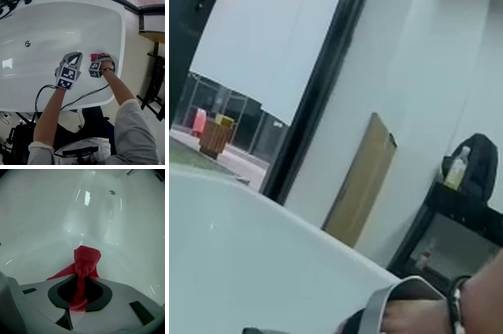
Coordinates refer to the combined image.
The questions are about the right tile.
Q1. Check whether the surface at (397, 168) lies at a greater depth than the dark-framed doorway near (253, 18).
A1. yep

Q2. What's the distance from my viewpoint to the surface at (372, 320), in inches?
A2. Roughly 7.8 inches.

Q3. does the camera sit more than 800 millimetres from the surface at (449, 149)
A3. yep

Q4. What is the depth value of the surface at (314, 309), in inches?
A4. It's about 12.2 inches away.

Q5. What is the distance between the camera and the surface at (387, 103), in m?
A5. The camera is 1.385 metres from the surface at (387, 103).

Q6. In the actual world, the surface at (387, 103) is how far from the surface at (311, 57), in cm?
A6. About 45.7 centimetres.

